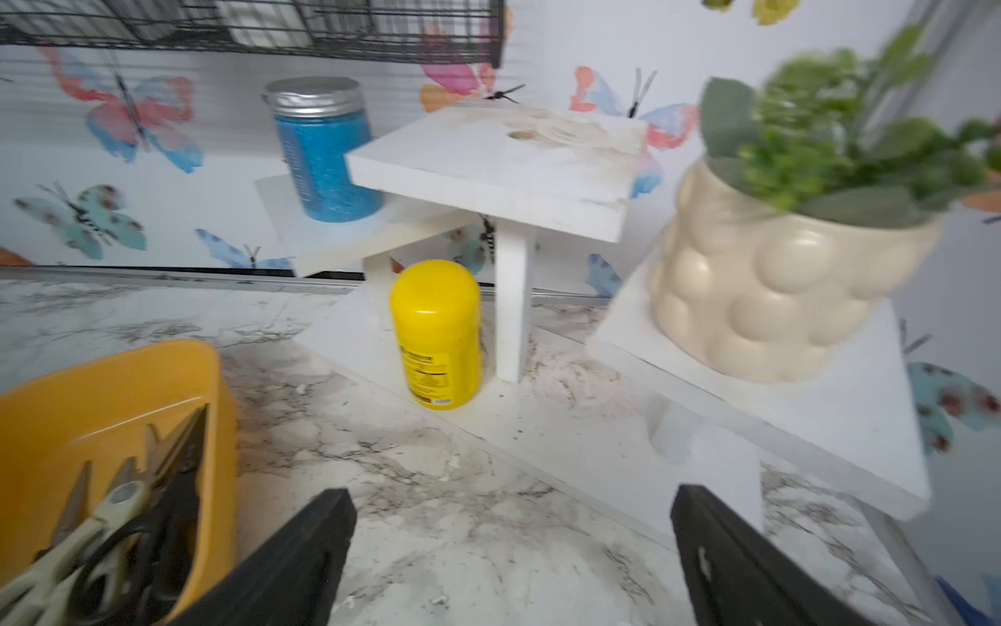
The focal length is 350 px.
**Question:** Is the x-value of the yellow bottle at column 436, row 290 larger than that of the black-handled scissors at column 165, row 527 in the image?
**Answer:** Yes

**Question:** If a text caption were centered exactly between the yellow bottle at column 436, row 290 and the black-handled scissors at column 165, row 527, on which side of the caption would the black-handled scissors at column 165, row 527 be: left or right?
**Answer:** Left

